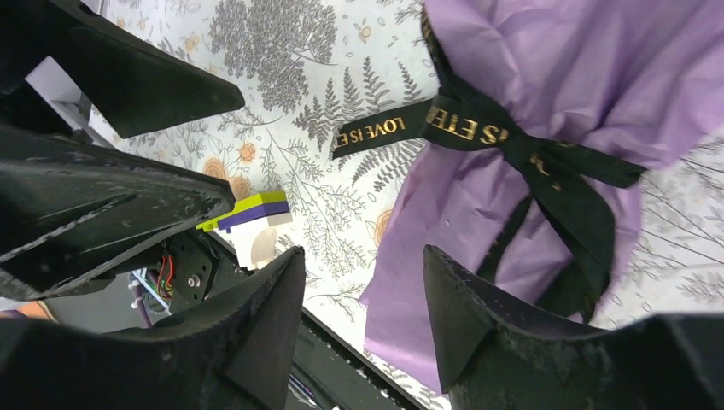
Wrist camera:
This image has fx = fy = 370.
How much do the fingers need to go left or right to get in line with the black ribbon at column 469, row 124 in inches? Right by 2.1 in
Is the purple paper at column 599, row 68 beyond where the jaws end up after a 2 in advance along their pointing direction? Yes
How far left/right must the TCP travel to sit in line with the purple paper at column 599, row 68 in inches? Right by 4.4 in
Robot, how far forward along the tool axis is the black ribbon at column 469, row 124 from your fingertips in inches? 2.7 in
